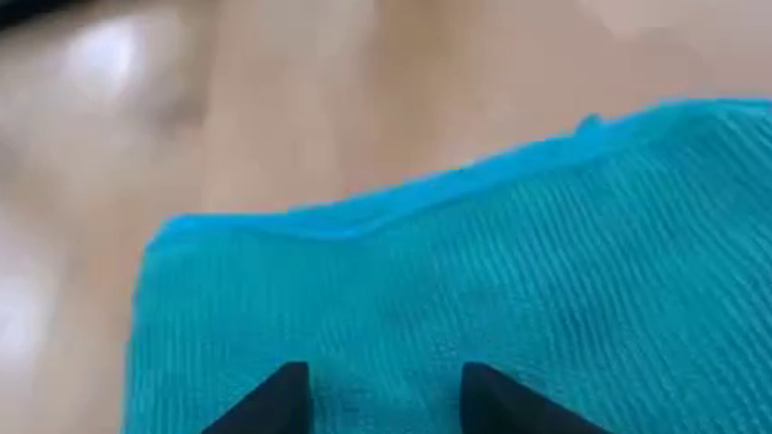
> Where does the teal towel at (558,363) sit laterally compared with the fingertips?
right 3.0 centimetres
